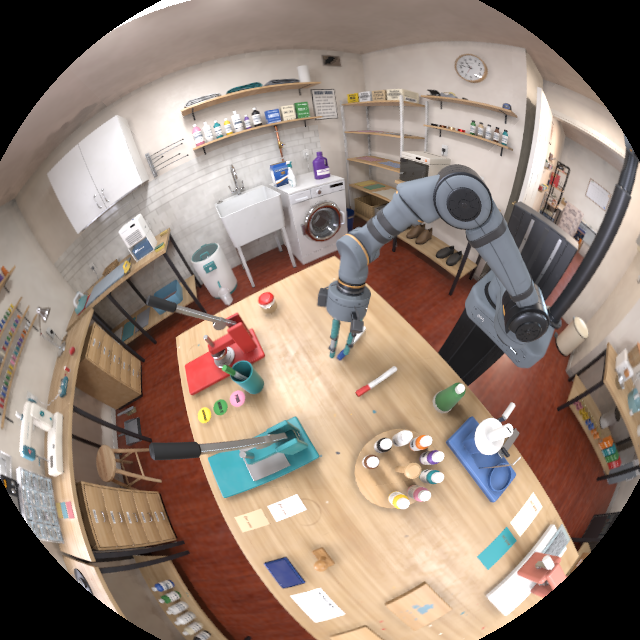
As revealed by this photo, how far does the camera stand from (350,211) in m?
2.58

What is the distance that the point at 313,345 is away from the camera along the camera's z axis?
68.2 cm

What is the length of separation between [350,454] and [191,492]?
1.48 metres

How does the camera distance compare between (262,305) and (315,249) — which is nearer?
(262,305)

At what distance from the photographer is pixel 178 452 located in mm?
215

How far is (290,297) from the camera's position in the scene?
0.82m

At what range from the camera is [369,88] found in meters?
1.44

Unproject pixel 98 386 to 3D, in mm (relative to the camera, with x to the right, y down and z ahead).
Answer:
(-1977, 594, 1117)

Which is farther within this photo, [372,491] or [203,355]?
[203,355]

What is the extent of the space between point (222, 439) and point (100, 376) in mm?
1677

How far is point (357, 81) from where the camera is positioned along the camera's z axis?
4.516ft

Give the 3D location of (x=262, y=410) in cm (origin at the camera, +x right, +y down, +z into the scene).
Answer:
(-16.6, 26.1, 56.7)

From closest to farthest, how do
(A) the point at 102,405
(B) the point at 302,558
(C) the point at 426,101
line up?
(B) the point at 302,558
(C) the point at 426,101
(A) the point at 102,405

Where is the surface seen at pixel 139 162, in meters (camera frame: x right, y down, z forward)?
(-1.583, -1.382, 1.034)

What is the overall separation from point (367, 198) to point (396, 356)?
109.53 inches

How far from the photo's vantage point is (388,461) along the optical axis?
0.42 meters

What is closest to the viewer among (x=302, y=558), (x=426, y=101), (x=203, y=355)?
(x=302, y=558)

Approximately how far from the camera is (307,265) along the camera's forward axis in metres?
2.31

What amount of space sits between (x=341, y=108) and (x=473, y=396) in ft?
9.44

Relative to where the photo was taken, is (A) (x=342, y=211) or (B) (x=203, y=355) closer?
(B) (x=203, y=355)

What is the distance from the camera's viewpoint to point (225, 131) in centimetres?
135.7

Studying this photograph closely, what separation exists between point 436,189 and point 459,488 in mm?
663

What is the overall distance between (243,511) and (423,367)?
661 millimetres
